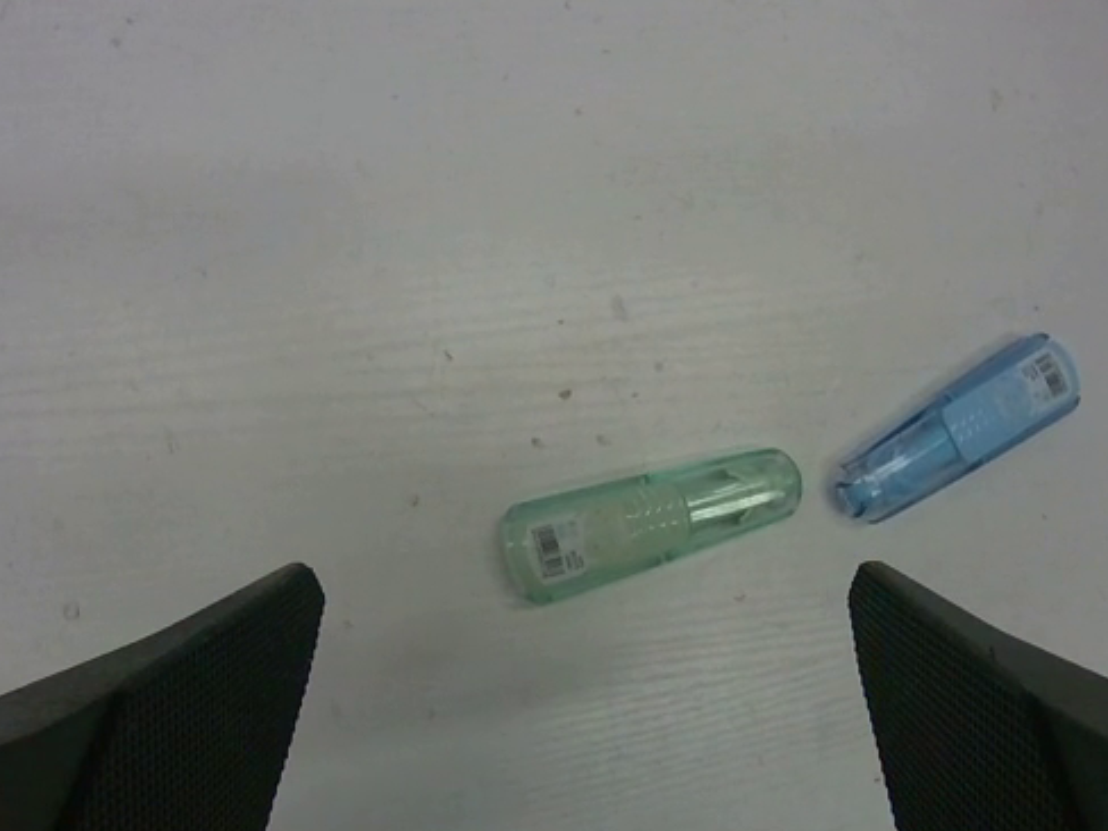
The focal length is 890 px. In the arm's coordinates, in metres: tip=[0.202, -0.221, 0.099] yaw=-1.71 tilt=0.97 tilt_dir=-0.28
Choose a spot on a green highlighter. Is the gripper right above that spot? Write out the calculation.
Green highlighter: at (575, 541)
Where the gripper would land: (516, 613)
Error right in the picture ~ 0.013 m
Error up in the picture ~ 0.019 m
Picture right, in the arm's axes = (cos(yaw), sin(yaw)) = (cos(-1.71), sin(-1.71)) = (-0.139, -0.990)
Picture up, in the arm's axes = (-sin(yaw), cos(yaw)) = (0.990, -0.139)
Move = error right * picture right + error up * picture up = 0.013 * (-0.139, -0.990) + 0.019 * (0.990, -0.139) = (0.017, -0.016) m
Target = tip + move = (0.202, -0.221) + (0.017, -0.016) = (0.219, -0.237) m
Distance to move = sqrt(0.017**2 + (-0.016)**2) = 0.023 m
Lined up (within 0.02 m)? 0.023 >= 0.02, so no
